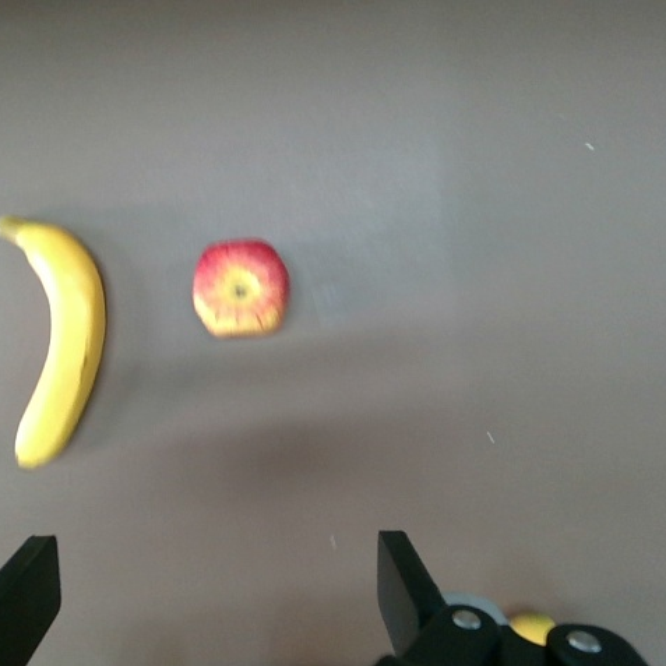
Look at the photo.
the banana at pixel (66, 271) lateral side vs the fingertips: left
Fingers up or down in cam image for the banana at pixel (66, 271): up
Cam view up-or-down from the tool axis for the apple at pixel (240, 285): up
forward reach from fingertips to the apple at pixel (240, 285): 20.6 cm
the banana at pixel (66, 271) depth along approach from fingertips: 23.4 cm
